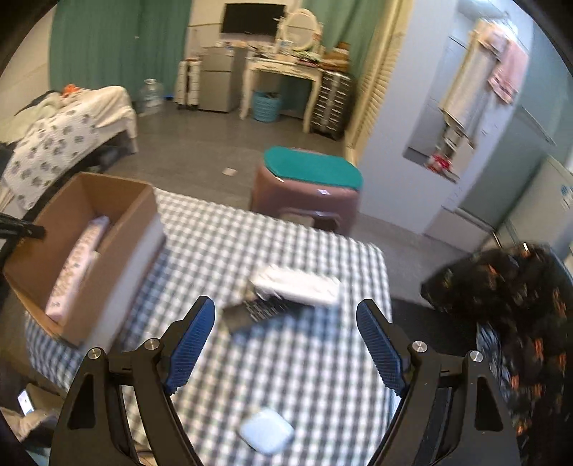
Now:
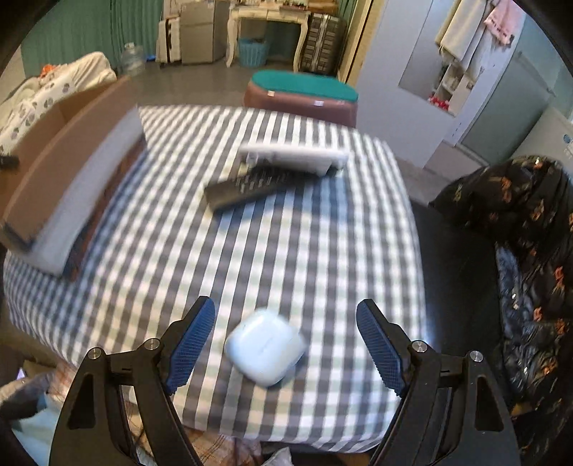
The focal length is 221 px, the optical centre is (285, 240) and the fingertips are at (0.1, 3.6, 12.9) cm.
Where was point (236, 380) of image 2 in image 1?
[243, 448]
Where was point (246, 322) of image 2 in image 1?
[254, 415]
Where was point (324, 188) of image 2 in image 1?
[318, 311]
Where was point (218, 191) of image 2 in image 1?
[234, 314]
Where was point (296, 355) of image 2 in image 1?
[287, 437]
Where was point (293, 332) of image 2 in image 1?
[285, 423]
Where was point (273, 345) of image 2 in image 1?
[271, 430]
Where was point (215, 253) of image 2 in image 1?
[229, 363]
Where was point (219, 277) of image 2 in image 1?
[233, 382]
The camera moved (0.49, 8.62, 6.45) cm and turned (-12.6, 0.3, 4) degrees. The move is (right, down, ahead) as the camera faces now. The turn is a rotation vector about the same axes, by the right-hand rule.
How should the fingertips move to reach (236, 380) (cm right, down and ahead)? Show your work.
In image 1: (243, 448)
Lens distortion: too large to triangulate
Depth by eye ≈ 13.9 cm
Right of the camera ≈ -3.7 cm
Down from the camera ≈ 10.5 cm
Offset = (right, down, depth) - fingertips = (-3.7, 10.5, 13.9) - (0.1, 3.6, 12.9) = (-3.8, 6.9, 1.0) cm
Would closing now pinch that exact spot? no
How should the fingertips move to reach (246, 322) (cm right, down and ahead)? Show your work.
In image 1: (254, 415)
Lens distortion: too large to triangulate
Depth by eye ≈ 14.7 cm
Right of the camera ≈ -2.8 cm
Down from the camera ≈ 5.8 cm
Offset = (right, down, depth) - fingertips = (-2.8, 5.8, 14.7) - (0.1, 3.6, 12.9) = (-2.9, 2.2, 1.8) cm
Would closing now pinch that exact spot? no
